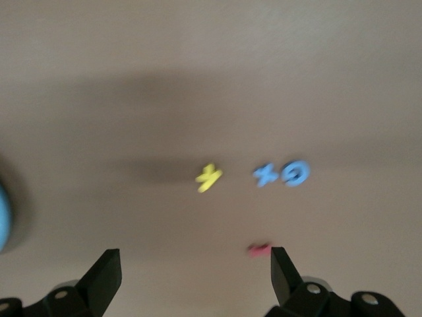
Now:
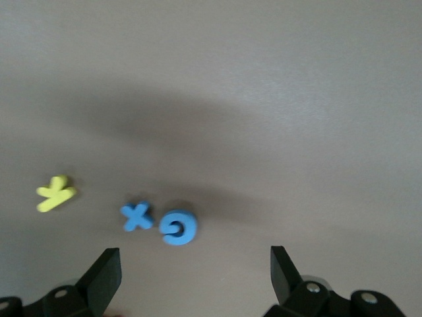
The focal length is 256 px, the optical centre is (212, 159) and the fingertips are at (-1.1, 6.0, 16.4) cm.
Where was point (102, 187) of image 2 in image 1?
[237, 163]
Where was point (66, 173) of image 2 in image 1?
[211, 161]
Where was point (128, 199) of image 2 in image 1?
[257, 164]
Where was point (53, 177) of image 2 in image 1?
[204, 167]
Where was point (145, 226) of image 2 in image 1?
[272, 179]
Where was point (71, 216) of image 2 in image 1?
[221, 188]
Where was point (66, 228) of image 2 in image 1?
[219, 197]
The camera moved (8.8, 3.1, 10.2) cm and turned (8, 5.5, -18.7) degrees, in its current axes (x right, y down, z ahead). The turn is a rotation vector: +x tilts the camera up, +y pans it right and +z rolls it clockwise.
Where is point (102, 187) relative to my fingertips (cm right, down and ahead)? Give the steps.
Match in image 1: (237, 163)
Lens distortion: small
Without the rotation = (237, 163) rotated by (-8, -5.5, 18.7) degrees = (204, 202)
Parallax in x = 204 − 102 = 102 px
Pixels from centre = 204 − 212 = -8 px
Depth = (focal length × move right − pixels from centre × move ahead) / parallax = (256 × 8.8 − (-8) × 10.2) / 102 = (2252.8 − (-81.6)) / 102 = 2334.4 / 102 = 22.9 cm
Right of the camera = (x − centre x) × depth / focal length = (102 − 212) × 22.9 / 256 = -9.8 cm
Down from the camera = (y − centre y) × depth / focal length = (187 − 159) × 22.9 / 256 = 2.5 cm
Offset = (right, down, depth) − fingertips = (-9.8, 2.5, 22.9) − (-1.1, 6.0, 16.4) = (-8.7, -3.5, 6.5) cm
If I closed now, would that point be between the fingertips? no
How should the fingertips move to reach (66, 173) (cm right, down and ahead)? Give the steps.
Match in image 1: (211, 161)
Lens distortion: small
Without the rotation = (211, 161) rotated by (-8, -5.5, 18.7) degrees = (180, 192)
Parallax in x = 180 − 66 = 114 px
Pixels from centre = 180 − 212 = -32 px
Depth = (focal length × move right − pixels from centre × move ahead) / parallax = (256 × 8.8 − (-32) × 10.2) / 114 = (2252.8 − (-326.4)) / 114 = 2579.2 / 114 = 22.6 cm
Right of the camera = (x − centre x) × depth / focal length = (66 − 212) × 22.6 / 256 = -12.9 cm
Down from the camera = (y − centre y) × depth / focal length = (173 − 159) × 22.6 / 256 = 1.2 cm
Offset = (right, down, depth) − fingertips = (-12.9, 1.2, 22.6) − (-1.1, 6.0, 16.4) = (-11.8, -4.8, 6.2) cm
If I closed now, would that point be between the fingertips? no
